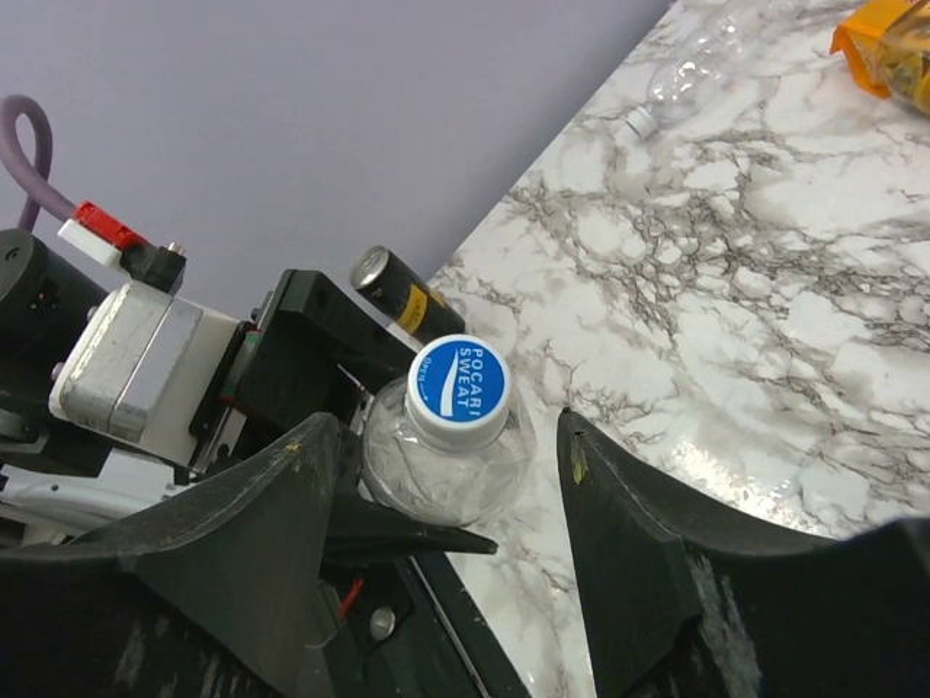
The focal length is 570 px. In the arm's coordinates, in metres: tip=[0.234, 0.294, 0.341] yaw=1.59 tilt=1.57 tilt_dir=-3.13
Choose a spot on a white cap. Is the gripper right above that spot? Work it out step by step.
White cap: at (457, 403)
Spot straight below the gripper: (459, 437)
Offset right in the picture ~ 0.001 m
Offset up in the picture ~ 0.010 m
Picture right, in the arm's axes = (cos(yaw), sin(yaw)) = (cos(1.59), sin(1.59)) = (-0.019, 1.000)
Picture up, in the arm's axes = (-sin(yaw), cos(yaw)) = (-1.000, -0.019)
Move = offset right * picture right + offset up * picture up = 0.001 * (-0.019, 1.000) + 0.010 * (-1.000, -0.019) = (-0.010, 0.001) m
New position = tip + move = (0.234, 0.294) + (-0.010, 0.001) = (0.224, 0.295) m
Length of the move = sqrt((-0.010)**2 + 0.001**2) = 0.010 m
Lined up (within 0.02 m)? 0.010 < 0.02, so yes
